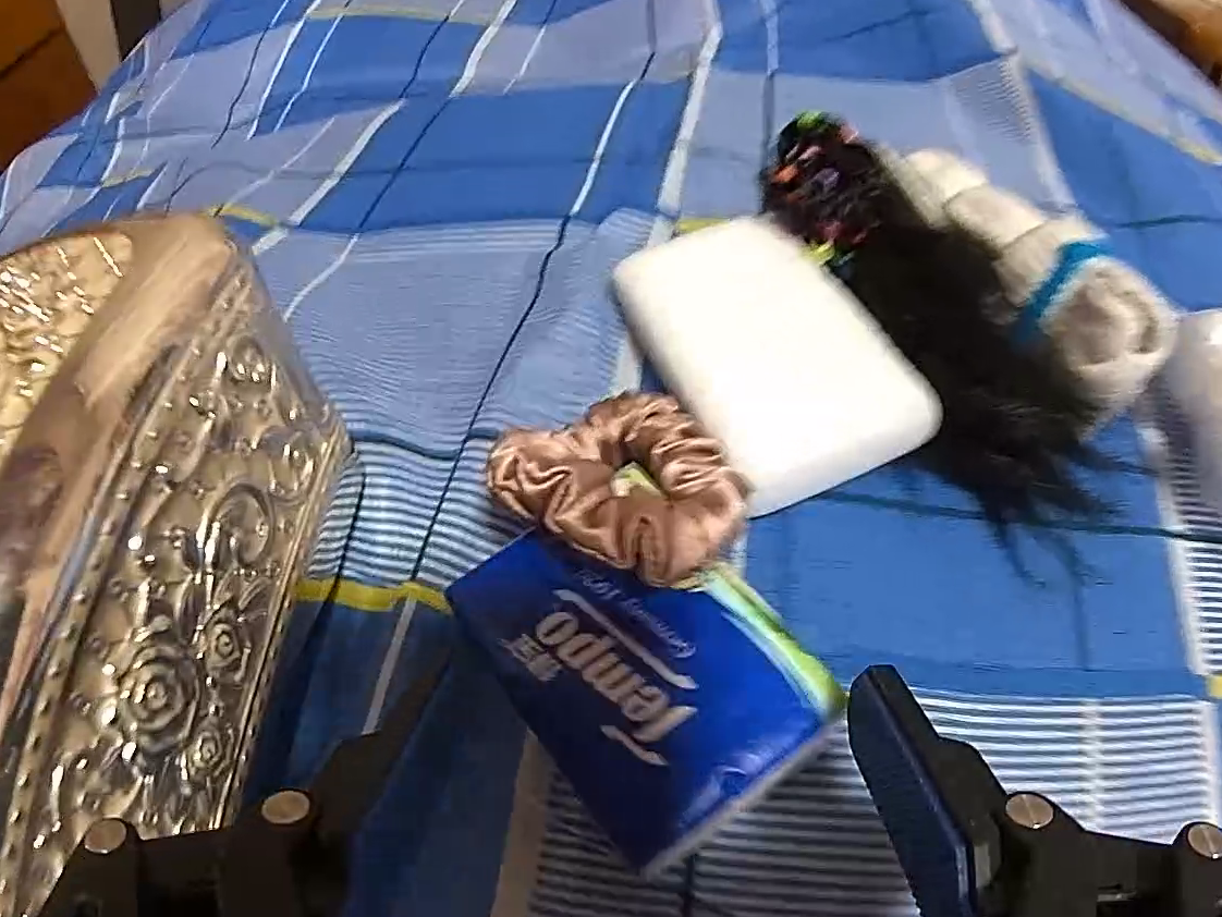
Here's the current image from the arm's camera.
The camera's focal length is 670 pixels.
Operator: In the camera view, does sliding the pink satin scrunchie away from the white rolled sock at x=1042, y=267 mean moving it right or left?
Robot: left
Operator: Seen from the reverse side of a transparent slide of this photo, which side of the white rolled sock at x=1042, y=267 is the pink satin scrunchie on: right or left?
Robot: right
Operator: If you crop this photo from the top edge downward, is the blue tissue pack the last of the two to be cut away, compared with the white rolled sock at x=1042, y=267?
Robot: yes
